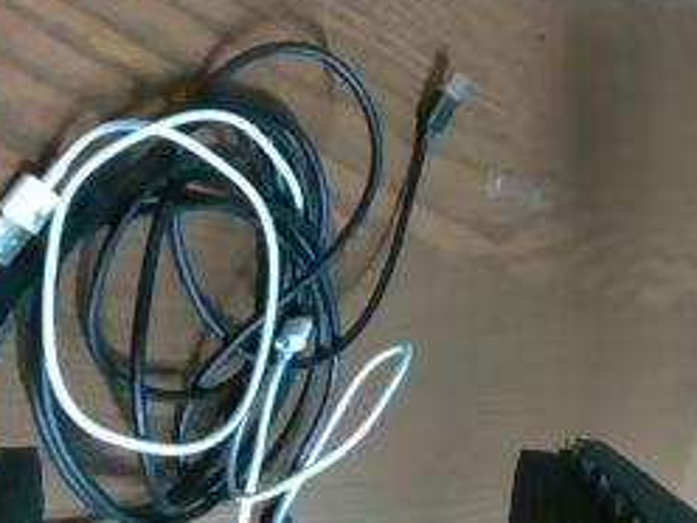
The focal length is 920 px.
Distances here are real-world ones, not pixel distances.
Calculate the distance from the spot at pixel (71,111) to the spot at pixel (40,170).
Around 2 centimetres, point to point.
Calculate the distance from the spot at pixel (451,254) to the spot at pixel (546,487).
Around 38 centimetres, point to point.
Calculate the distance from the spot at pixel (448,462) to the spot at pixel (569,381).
Around 16 centimetres, point to point.
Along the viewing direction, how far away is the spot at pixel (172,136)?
The camera is 30 centimetres from the spot at pixel (172,136).
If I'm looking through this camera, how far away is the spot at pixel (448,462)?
Estimated at 53 centimetres.
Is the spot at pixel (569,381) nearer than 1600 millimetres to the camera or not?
Yes.
